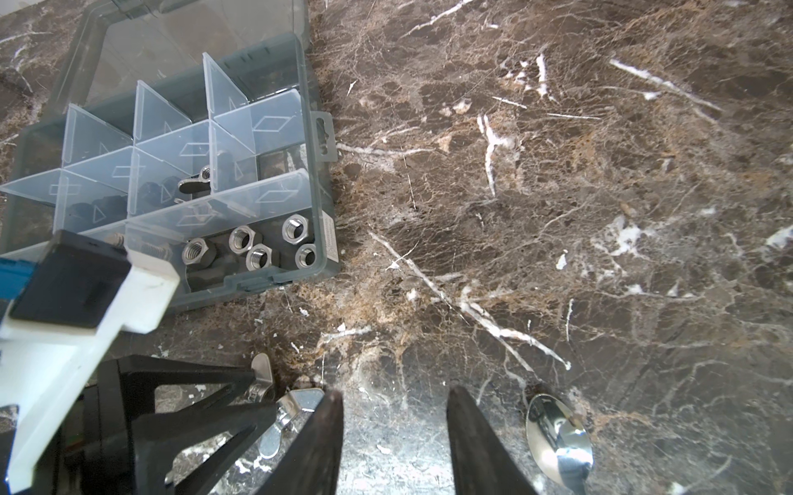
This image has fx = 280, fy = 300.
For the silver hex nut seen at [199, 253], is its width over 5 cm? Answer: No
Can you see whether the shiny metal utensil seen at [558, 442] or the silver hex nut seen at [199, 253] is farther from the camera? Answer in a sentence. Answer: Of the shiny metal utensil seen at [558, 442] and the silver hex nut seen at [199, 253], the more distant from the viewpoint is the silver hex nut.
